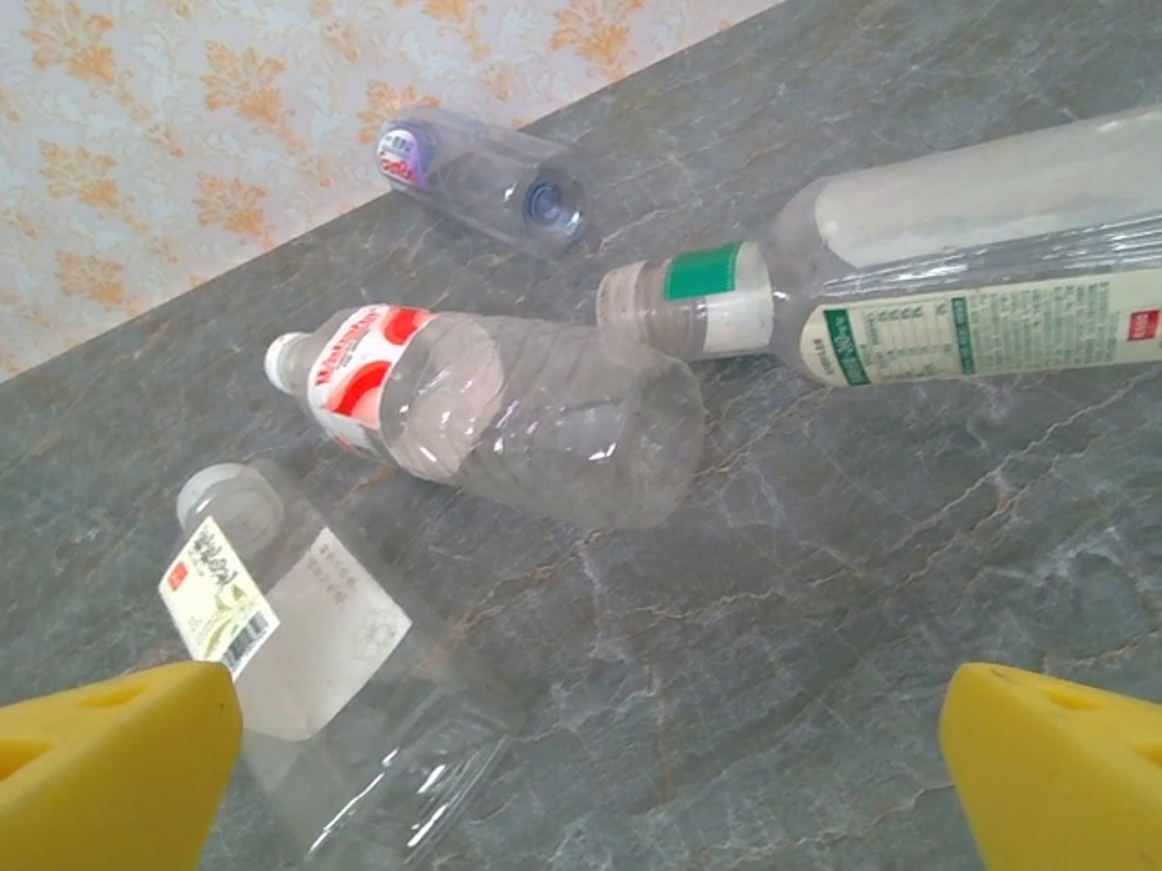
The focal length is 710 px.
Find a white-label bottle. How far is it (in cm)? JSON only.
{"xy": [1006, 254], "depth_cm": 18.8}
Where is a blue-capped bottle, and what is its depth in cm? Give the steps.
Pixel: (511, 182)
Edge pixels: (468, 224), (500, 128)
Apparent span = sqrt((500 - 468)**2 + (224 - 128)**2) = 101 px
Real span ~ 5.2 cm
Depth = focal length * real span / apparent span = 710 * 5.2 / 101 = 36.6 cm
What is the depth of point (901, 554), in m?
0.215
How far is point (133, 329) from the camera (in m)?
0.546
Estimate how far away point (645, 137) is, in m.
0.399
